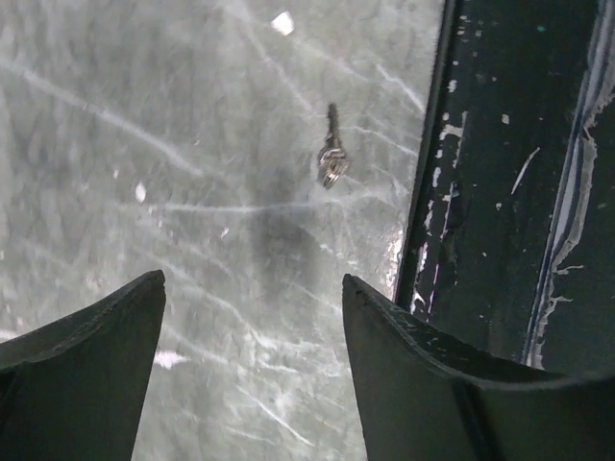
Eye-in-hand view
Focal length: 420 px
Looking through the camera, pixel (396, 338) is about 9 cm away.
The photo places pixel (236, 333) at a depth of 21 cm.
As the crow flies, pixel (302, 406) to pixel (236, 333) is 5 cm.
